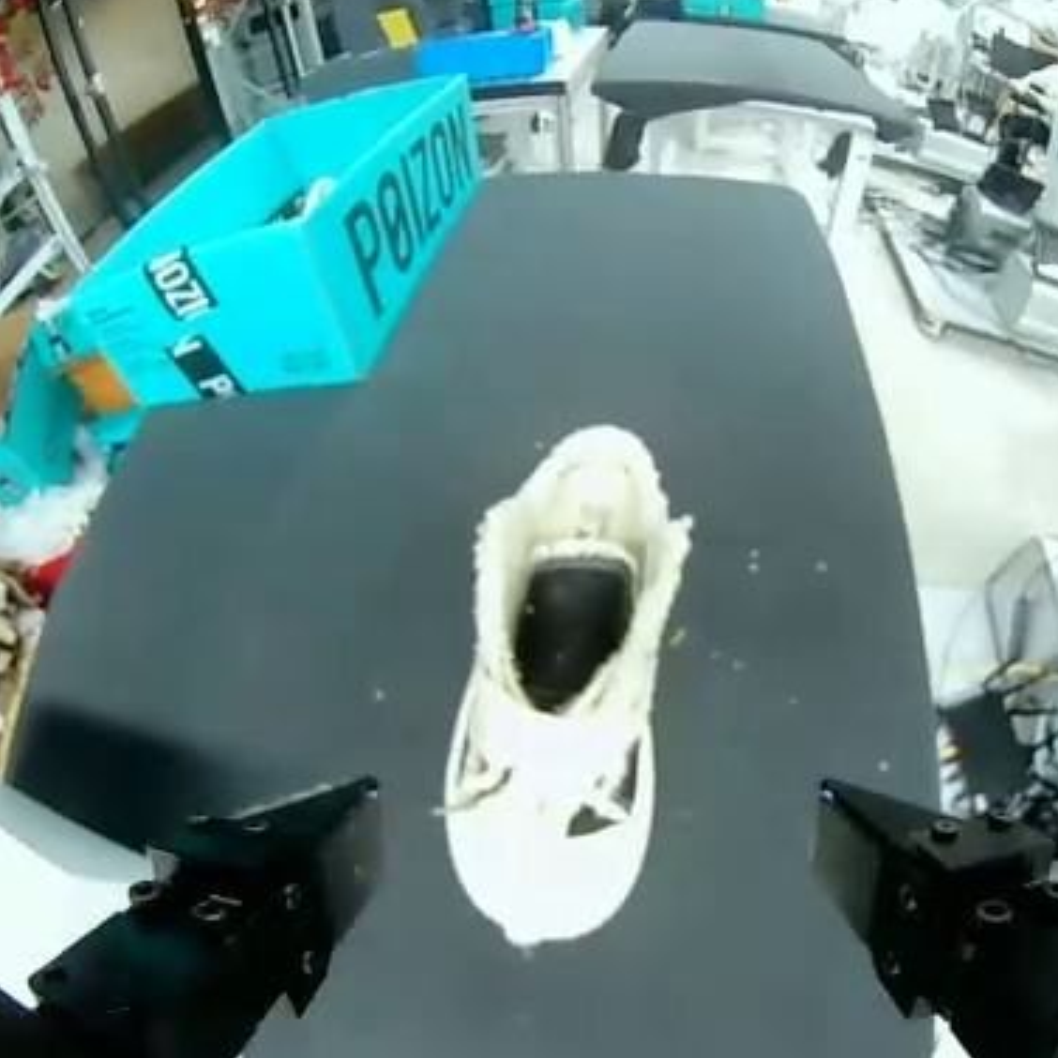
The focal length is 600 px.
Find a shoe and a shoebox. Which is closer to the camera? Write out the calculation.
Shoe: pixel (583, 552), depth ≈ 27.3 cm
Shoebox: pixel (277, 271), depth ≈ 33.3 cm
Compare the depths: 27.3 < 33.3
Answer: shoe
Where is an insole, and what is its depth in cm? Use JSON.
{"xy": [575, 612], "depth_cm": 26.3}
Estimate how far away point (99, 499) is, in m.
0.405
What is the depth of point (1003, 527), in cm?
123.4
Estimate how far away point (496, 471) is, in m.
0.394
